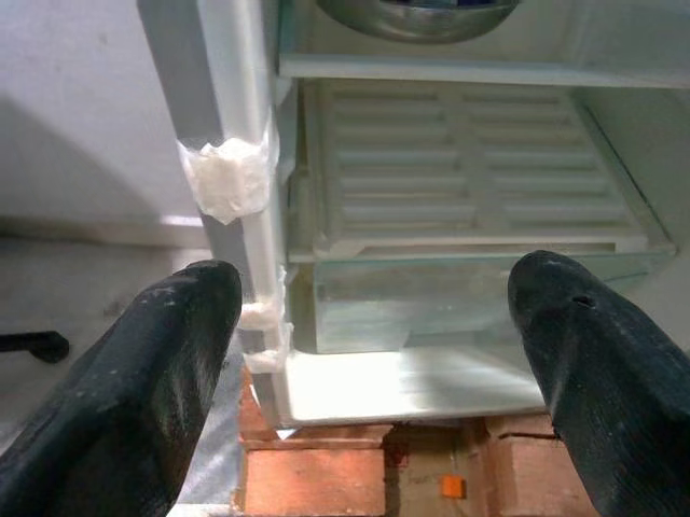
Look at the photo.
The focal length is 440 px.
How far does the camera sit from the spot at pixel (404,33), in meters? Its depth is about 0.255 meters.
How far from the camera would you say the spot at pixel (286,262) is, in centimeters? Depth: 33.9 centimeters.
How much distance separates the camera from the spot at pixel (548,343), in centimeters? Looks like 8.3 centimeters.
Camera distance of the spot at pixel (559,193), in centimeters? Roughly 40.4 centimeters from the viewpoint.
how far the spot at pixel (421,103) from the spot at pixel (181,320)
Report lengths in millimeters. They're about 428 millimeters apart.
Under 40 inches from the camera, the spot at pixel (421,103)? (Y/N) Y
